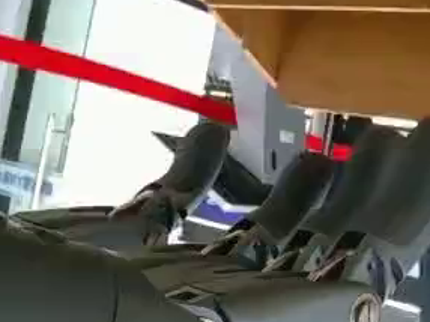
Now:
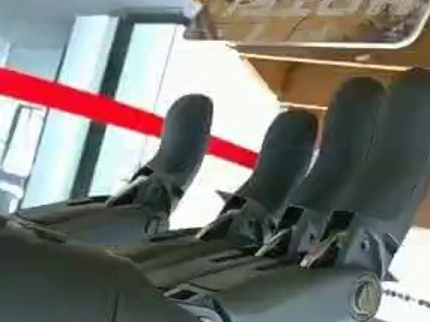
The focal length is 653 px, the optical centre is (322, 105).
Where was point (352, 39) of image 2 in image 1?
out of view
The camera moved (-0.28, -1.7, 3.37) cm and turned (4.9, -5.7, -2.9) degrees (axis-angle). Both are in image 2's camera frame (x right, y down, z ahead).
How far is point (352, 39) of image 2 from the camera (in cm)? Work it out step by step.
Same point in image 1: out of view, so can't triangulate
Depth ≈ 10.8 cm
